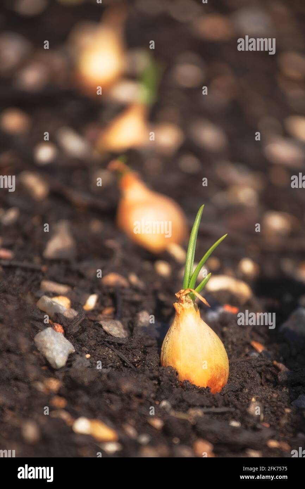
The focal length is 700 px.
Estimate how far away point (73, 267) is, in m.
0.258
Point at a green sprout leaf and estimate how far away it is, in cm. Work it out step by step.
Pixel: (191, 249)
Edge pixels: (184, 288), (201, 205)
Span in pixels = √((201 − 184)² + (288 − 205)²) = 85 px
Real span ≈ 2.5 cm
Depth = focal length × real span ÷ span in pixels = 700 × 2.5 ÷ 85 = 20.6 cm
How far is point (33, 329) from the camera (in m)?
0.217
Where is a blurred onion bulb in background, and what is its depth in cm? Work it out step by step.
Pixel: (147, 213)
Edge pixels: (109, 164), (178, 243)
Span in pixels = √((178 − 109)² + (243 − 164)²) = 105 px
Real span ≈ 4.4 cm
Depth = focal length × real span ÷ span in pixels = 700 × 4.4 ÷ 105 = 29.3 cm
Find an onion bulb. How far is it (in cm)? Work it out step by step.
Pixel: (194, 332)
Edge pixels: (200, 209), (200, 386)
Span in pixels = 386 − 209 = 177 px
Real span ≈ 5.3 cm
Depth = focal length × real span ÷ span in pixels = 700 × 5.3 ÷ 177 = 21.0 cm
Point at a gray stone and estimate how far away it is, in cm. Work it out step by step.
Pixel: (54, 347)
Edge pixels: (40, 331), (66, 362)
Span in pixels = √((66 − 40)² + (362 − 331)²) = 40 px
Real span ≈ 1.2 cm
Depth = focal length × real span ÷ span in pixels = 700 × 1.2 ÷ 40 = 21.0 cm
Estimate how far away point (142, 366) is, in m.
0.216
